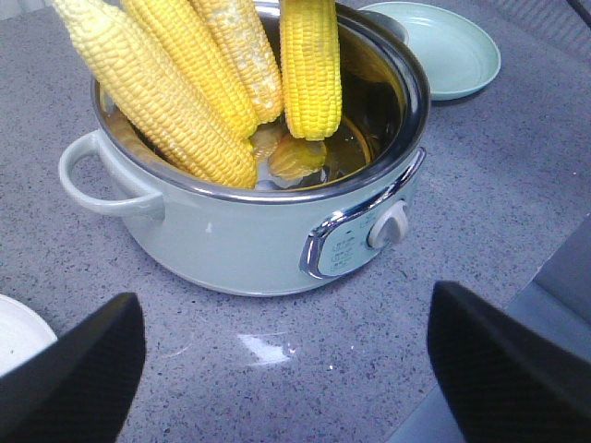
### Suppose a sheet of paper hides the photo's right half. Would most of the corn be hidden?
no

### Suppose the corn gets nudged to the left in the picture; would it end up more centred?
no

